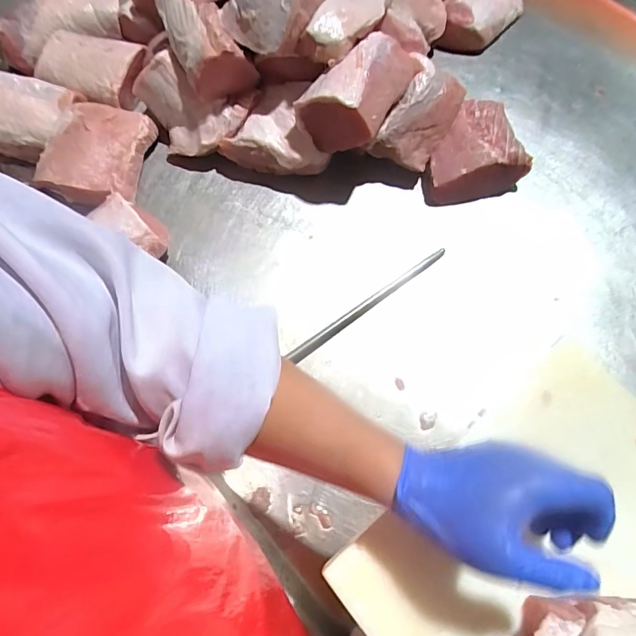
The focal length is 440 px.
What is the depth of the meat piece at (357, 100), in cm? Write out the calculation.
Edges: (313, 142), (407, 52)
Physical span ≈ 18.3 cm
Apparent span = √((407 − 313)² + (142 − 52)²) = 130 px
Distance from the camera = focal length × physical span ÷ apparent span = 440 × 18.3 ÷ 130 = 61.9 cm
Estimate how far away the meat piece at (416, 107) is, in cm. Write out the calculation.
Edges: (425, 56), (375, 157)
Physical span ≈ 17.1 cm
Apparent span = √((425 − 375)² + (157 − 56)²) = 113 px
Distance from the camera = focal length × physical span ÷ apparent span = 440 × 17.1 ÷ 113 = 66.6 cm
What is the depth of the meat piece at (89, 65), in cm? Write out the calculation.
Edges: (39, 55), (135, 78)
Physical span ≈ 15.8 cm
Apparent span = √((135 − 39)² + (78 − 55)²) = 99 px
Distance from the camera = focal length × physical span ÷ apparent span = 440 × 15.8 ÷ 99 = 70.2 cm
